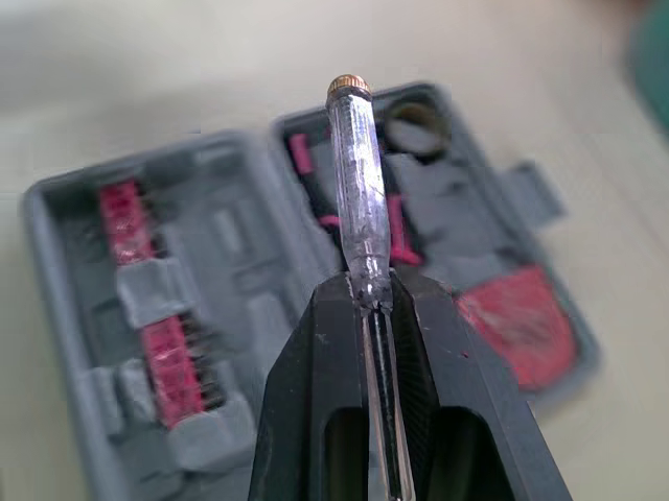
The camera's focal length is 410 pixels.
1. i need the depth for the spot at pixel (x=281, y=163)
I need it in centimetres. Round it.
23 centimetres.
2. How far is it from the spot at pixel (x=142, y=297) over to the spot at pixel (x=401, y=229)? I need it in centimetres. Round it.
14 centimetres.
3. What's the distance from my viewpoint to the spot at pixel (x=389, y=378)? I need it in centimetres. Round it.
8 centimetres.
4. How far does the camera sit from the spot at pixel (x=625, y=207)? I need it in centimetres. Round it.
28 centimetres.
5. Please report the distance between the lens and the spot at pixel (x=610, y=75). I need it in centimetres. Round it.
32 centimetres.
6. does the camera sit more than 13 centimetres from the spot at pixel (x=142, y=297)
Yes.
